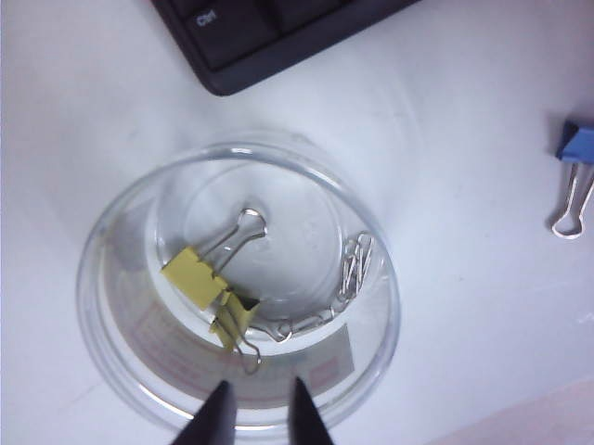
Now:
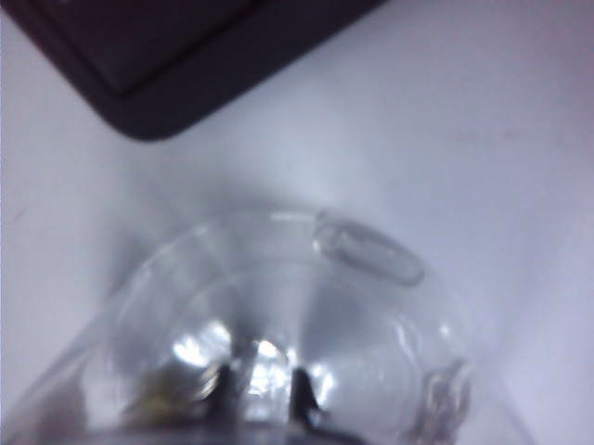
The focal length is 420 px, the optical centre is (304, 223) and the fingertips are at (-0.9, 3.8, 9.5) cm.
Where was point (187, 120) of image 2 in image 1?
[241, 86]
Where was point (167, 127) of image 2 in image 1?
[230, 89]
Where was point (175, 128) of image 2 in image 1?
[234, 90]
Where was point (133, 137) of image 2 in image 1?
[213, 93]
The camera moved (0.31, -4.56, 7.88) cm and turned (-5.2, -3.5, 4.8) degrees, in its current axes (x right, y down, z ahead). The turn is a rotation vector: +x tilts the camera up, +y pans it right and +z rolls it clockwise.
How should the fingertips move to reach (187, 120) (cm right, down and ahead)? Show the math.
Match in image 1: (241, 86)
Lens distortion: small
Corrected for the turn = (241, 86) rotated by (5.2, 3.5, -4.8) degrees = (252, 49)
Disparity in y = 49 - 120 = -71 px
Pixels from centre = 49 - 223 = -174 px
Depth = (focal length · move down - pixels from centre · move ahead) / disparity = (420 · (-4.56) - (-174) · 7.88) / (-71) = (-1915.2 - (-1371.12)) / (-71) = -544.08 / (-71) = 7.7 cm
Right of the camera = (x - centre x) · depth / focal length = (187 - 304) · 7.7 / 420 = -2.1 cm
Down from the camera = (y - centre y) · depth / focal length = (120 - 223) · 7.7 / 420 = -1.9 cm
From the fingertips = (right, down, depth) - fingertips = (-2.1, -1.9, 7.7) - (-0.9, 3.8, 9.5) = (-1.2, -5.7, -1.8) cm
Between the fingers? no
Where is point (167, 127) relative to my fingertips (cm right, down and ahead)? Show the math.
Match in image 1: (230, 89)
Lens distortion: small
Corrected for the turn = (230, 89) rotated by (5.2, 3.5, -4.8) degrees = (241, 53)
Disparity in x = 241 - 167 = 74 px
Pixels from centre = 241 - 304 = -63 px
Depth = (focal length · move right - pixels from centre · move ahead) / disparity = (420 · 0.31 - (-63) · 7.88) / 74 = (130.2 - (-496.44)) / 74 = 626.64 / 74 = 8.5 cm
Right of the camera = (x - centre x) · depth / focal length = (167 - 304) · 8.5 / 420 = -2.8 cm
Down from the camera = (y - centre y) · depth / focal length = (127 - 223) · 8.5 / 420 = -1.9 cm
From the fingertips = (right, down, depth) - fingertips = (-2.8, -1.9, 8.5) - (-0.9, 3.8, 9.5) = (-1.9, -5.7, -1.0) cm
Between the fingers? no
